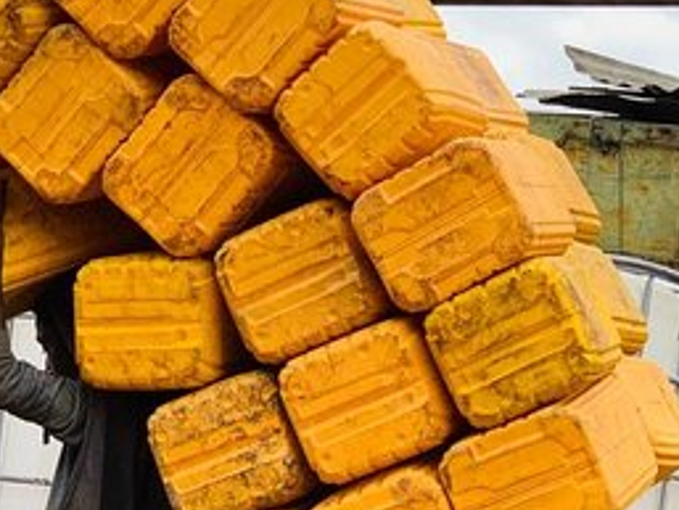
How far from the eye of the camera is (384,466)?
226 inches

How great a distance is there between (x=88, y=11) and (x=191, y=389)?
0.84 meters

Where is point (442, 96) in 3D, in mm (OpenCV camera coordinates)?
(214, -328, 5728)

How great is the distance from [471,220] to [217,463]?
765 millimetres

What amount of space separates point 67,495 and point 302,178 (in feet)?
2.93

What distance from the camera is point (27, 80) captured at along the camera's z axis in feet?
19.8

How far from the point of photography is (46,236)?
6227 mm

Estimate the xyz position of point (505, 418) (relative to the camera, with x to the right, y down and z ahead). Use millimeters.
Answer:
(341, 335, 5641)

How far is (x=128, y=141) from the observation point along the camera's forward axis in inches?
234

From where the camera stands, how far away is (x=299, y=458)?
5823 mm

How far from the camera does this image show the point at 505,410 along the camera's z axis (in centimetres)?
563

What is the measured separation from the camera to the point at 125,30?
19.5 ft

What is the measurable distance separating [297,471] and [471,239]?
0.63 m

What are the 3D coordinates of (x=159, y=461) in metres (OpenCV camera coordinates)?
(-0.38, 0.44, 5.91)

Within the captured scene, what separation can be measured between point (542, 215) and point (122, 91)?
0.96 metres

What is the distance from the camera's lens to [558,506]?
18.2 ft

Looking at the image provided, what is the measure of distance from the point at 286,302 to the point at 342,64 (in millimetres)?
514

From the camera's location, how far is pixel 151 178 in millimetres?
5918
